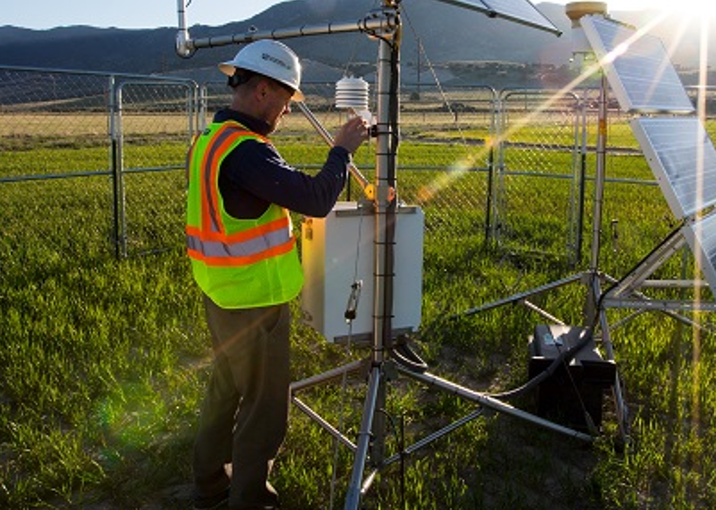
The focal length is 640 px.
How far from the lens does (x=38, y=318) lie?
625 cm

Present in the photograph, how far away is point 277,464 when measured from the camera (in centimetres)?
389

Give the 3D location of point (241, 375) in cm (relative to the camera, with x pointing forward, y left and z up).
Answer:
(324, 53, -56)

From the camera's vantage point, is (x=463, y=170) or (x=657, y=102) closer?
(x=657, y=102)

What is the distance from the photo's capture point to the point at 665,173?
3014 millimetres

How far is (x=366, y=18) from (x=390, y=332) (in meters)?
1.55

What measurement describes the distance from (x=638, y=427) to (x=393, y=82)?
2774 millimetres

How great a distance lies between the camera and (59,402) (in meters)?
4.72

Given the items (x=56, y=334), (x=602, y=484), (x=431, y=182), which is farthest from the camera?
(x=431, y=182)

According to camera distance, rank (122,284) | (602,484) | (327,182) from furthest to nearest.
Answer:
(122,284), (602,484), (327,182)

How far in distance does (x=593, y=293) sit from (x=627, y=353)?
37.4 inches

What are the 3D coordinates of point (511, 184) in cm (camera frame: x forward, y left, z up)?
(1424, -354, 162)

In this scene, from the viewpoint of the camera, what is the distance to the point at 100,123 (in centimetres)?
4275

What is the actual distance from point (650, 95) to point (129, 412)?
13.2 ft

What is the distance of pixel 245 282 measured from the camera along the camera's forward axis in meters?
3.09

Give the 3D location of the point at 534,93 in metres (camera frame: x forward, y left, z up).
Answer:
(8.42, -2.44, 2.24)

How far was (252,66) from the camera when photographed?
2.83 metres

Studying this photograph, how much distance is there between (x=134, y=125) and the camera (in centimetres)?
4383

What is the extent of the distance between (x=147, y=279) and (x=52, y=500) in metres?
3.70

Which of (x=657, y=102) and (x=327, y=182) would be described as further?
(x=657, y=102)

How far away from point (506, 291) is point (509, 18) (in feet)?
12.3

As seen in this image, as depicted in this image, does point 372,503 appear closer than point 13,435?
Yes

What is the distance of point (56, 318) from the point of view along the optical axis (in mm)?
6058
